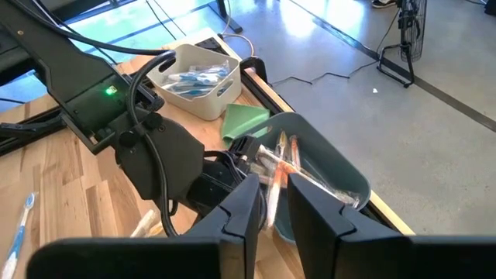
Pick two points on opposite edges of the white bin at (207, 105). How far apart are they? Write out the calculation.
Real size ≈ 15.4 cm
Opposite edges: (182, 107), (210, 50)
Size in the image = sqrt((210 - 182)^2 + (107 - 50)^2) = 64 px
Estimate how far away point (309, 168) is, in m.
0.443
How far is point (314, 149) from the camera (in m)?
0.426
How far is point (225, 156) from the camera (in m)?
0.268
